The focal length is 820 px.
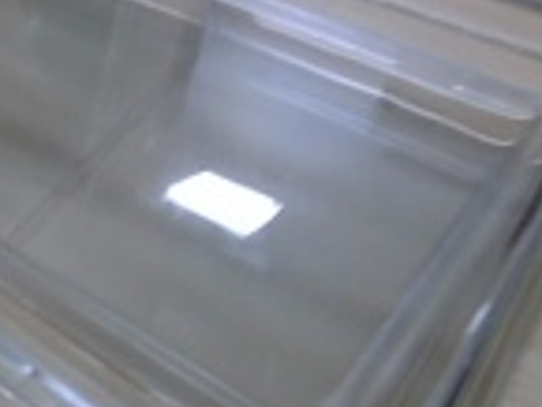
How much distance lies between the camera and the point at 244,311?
9.00 inches

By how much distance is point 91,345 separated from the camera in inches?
8.79

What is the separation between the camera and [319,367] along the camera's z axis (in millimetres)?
219

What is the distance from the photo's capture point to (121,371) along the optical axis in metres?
0.219

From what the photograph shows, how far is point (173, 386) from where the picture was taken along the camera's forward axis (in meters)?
0.216

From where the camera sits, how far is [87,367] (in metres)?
0.220
